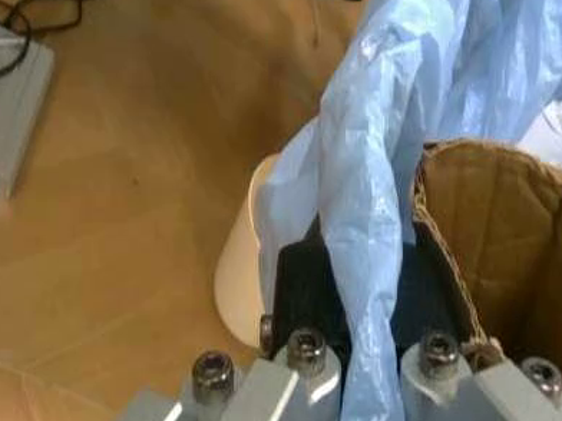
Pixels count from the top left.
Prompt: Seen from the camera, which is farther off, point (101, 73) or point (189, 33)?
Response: That would be point (189, 33).

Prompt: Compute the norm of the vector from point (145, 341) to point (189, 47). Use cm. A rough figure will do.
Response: Looks like 61 cm.

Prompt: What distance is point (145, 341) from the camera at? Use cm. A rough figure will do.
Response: Maybe 88 cm.

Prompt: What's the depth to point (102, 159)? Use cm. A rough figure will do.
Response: Looks like 99 cm.

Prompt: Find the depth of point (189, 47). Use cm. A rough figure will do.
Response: Depth: 123 cm.

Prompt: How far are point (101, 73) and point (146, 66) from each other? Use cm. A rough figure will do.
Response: Estimated: 11 cm.

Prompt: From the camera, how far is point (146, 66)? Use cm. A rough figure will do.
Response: Roughly 114 cm.

